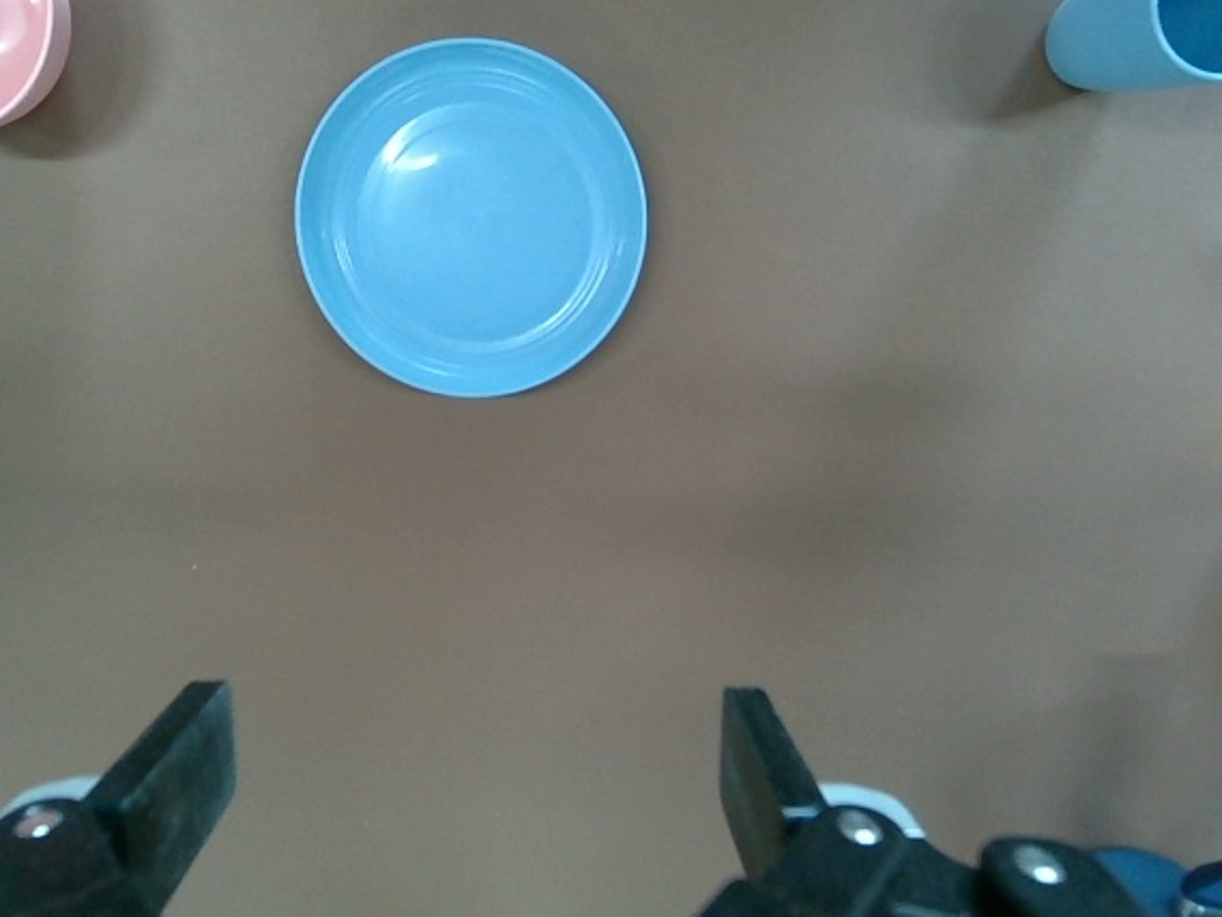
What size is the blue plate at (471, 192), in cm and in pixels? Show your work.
Physical span ~ 20.3 cm
Edges: (471, 39), (471, 396)
Span in pixels = 396 - 39 = 357 px
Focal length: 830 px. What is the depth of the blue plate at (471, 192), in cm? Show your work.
Distance = focal length * physical span / span in pixels = 830 * 20.3 / 357 = 47.2 cm
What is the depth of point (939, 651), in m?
0.552
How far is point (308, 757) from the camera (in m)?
0.572
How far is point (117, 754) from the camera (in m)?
0.573
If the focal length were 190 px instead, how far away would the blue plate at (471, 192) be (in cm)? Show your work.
Distance = focal length * physical span / span in pixels = 190 * 20.3 / 357 = 10.8 cm
